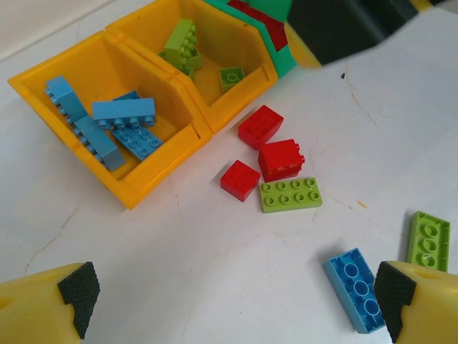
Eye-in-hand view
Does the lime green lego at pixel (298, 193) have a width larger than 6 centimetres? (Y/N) N.
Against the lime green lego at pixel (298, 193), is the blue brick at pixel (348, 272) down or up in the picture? down
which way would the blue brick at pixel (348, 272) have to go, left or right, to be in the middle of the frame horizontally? left
